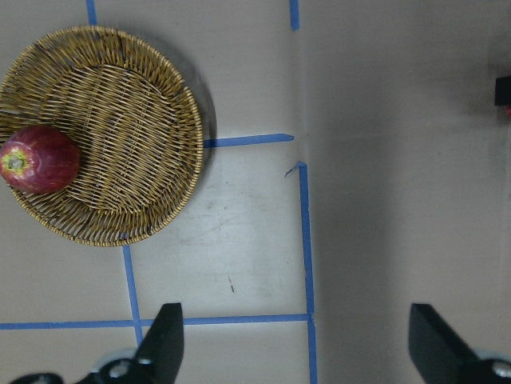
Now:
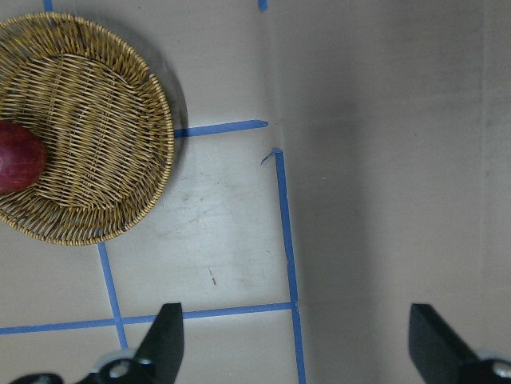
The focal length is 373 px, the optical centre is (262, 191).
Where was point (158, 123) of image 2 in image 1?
[188, 133]
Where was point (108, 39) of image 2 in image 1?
[148, 52]
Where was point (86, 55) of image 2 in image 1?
[125, 66]
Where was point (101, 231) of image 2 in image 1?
[128, 234]
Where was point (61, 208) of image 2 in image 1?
[91, 210]
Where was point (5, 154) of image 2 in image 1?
[43, 156]
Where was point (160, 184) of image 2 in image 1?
[187, 191]
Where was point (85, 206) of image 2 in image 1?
[113, 209]
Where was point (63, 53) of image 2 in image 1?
[103, 63]
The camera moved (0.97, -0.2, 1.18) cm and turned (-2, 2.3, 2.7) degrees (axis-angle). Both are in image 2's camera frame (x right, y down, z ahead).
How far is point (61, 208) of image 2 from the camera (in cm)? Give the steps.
In image 1: (91, 210)
Lens distortion: small
Corrected for the turn = (91, 210) rotated by (2, -2.3, -2.7) degrees = (74, 206)
Parallax in x = 74 - 61 = 13 px
Pixels from centre = 74 - 262 = -188 px
Depth = (focal length * move right - pixels from centre * move ahead) / parallax = (373 * 0.97 - (-188) * 1.18) / 13 = (361.81 - (-221.84)) / 13 = 583.65 / 13 = 44.9 cm
